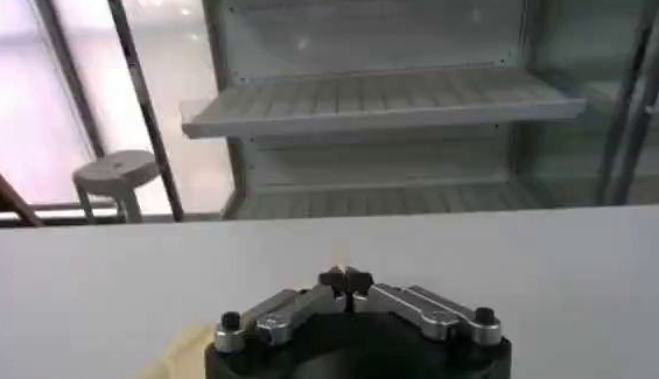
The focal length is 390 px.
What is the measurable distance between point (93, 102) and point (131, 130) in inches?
6.72

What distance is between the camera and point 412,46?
1118mm

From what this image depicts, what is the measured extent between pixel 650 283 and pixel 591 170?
2.268 feet

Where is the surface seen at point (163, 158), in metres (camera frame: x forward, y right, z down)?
(0.841, -0.358, -0.068)

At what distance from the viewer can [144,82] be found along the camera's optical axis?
77.3 cm

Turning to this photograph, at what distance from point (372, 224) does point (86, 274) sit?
245mm

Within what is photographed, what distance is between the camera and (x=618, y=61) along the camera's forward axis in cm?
71.8

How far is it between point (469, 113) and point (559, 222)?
1.824ft

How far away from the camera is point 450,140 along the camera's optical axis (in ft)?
3.961

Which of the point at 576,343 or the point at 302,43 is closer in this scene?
the point at 576,343

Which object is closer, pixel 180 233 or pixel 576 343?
pixel 576 343

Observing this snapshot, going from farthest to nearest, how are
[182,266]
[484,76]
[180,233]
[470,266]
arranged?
1. [484,76]
2. [180,233]
3. [182,266]
4. [470,266]

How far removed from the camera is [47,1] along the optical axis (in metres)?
1.373

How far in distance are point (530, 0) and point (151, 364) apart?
1200mm

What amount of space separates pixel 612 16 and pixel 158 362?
93.0cm

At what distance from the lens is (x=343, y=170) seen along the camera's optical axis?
1.286 meters

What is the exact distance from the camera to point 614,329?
0.224 metres

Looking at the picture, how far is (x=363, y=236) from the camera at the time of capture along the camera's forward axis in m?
0.332

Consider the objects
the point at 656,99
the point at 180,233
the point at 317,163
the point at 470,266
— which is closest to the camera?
the point at 470,266

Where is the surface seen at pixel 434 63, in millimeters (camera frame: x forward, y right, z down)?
(1135, 309, -369)

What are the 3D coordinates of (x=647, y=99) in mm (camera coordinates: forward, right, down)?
(698, 587, -165)

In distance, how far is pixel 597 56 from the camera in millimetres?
790

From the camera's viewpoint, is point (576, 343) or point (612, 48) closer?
point (576, 343)
